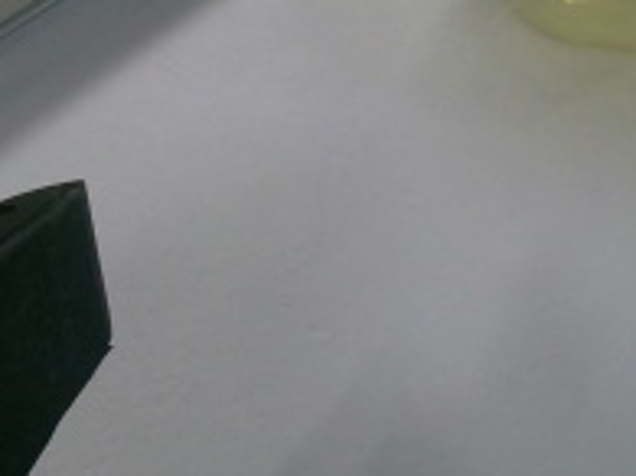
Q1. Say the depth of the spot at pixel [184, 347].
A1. 0.160 m

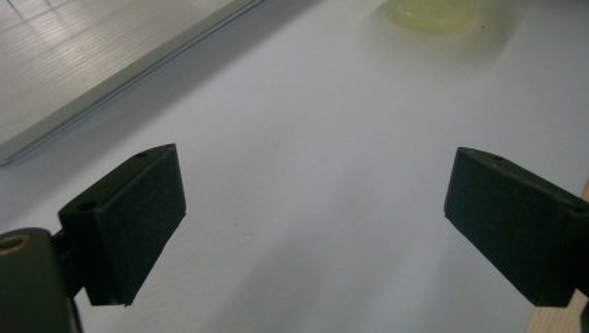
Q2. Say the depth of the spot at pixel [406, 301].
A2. 0.135 m

